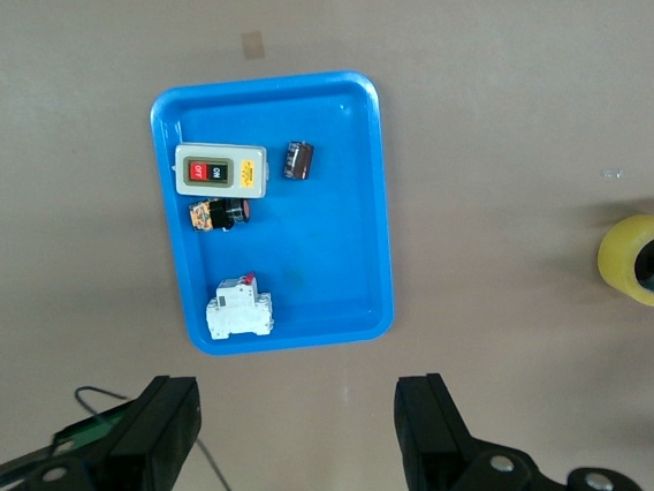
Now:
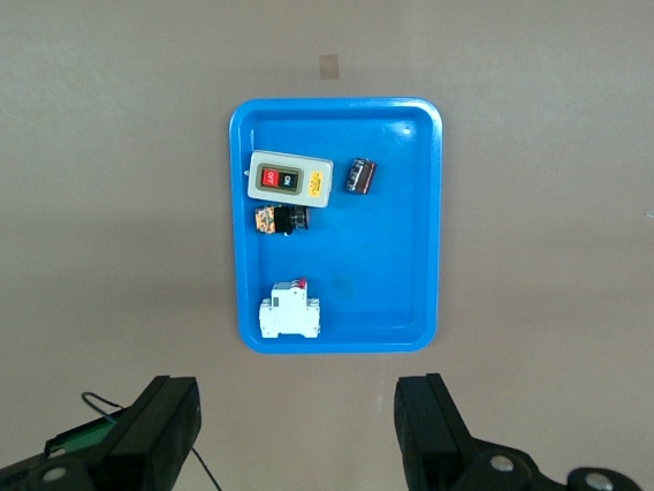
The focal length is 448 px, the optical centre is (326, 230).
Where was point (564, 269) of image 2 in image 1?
[523, 239]
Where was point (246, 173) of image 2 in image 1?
[174, 168]
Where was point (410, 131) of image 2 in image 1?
[347, 108]
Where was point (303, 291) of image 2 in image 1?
[249, 287]
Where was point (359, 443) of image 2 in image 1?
[329, 435]
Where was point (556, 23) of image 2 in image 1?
out of view
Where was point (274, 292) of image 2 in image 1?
[219, 291]
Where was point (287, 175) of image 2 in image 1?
[215, 167]
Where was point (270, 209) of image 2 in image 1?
[204, 204]
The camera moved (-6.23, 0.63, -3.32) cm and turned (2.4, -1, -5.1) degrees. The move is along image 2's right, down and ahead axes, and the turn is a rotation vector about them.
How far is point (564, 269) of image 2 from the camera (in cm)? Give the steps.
Same point in image 1: (523, 239)
Lens distortion: small
Without the rotation = (523, 239) rotated by (-2.4, 1, 5.1) degrees = (530, 276)
Shift in x = 530 - 564 = -34 px
Pixels from centre = 530 - 326 = 204 px
Depth = (focal length * move right - pixels from centre * move ahead) / shift = (448 * (-6.23) - 204 * (-3.32)) / (-34) = (-2791.04 - (-677.28)) / (-34) = -2113.76 / (-34) = 62.2 cm
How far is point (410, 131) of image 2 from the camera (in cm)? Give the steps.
Same point in image 1: (347, 108)
Lens distortion: small
Without the rotation = (347, 108) rotated by (-2.4, 1, 5.1) degrees = (364, 130)
Shift in x = 364 - 410 = -46 px
Pixels from centre = 364 - 326 = 38 px
Depth = (focal length * move right - pixels from centre * move ahead) / shift = (448 * (-6.23) - 38 * (-3.32)) / (-46) = (-2791.04 - (-126.16)) / (-46) = -2664.88 / (-46) = 57.9 cm
